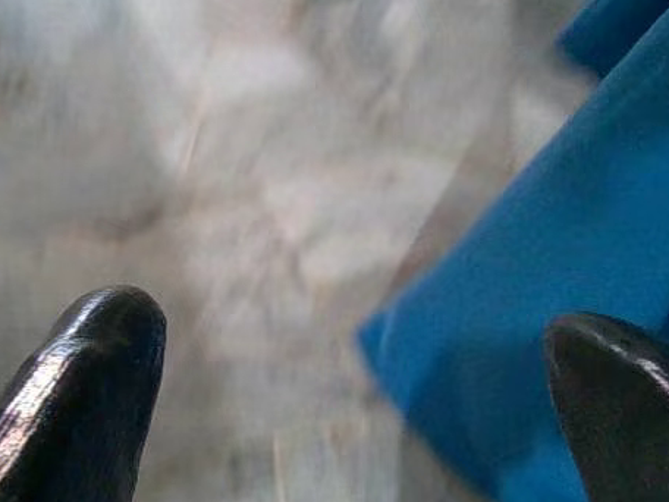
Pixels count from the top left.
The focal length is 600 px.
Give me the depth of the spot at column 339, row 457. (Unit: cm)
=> 63.8
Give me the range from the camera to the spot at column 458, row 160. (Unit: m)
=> 0.777
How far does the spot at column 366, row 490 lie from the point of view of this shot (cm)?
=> 62.7
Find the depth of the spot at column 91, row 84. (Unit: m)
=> 0.802
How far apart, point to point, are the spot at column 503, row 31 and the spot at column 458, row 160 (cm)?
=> 21.4
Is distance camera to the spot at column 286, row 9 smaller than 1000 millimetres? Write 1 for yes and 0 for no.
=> 1
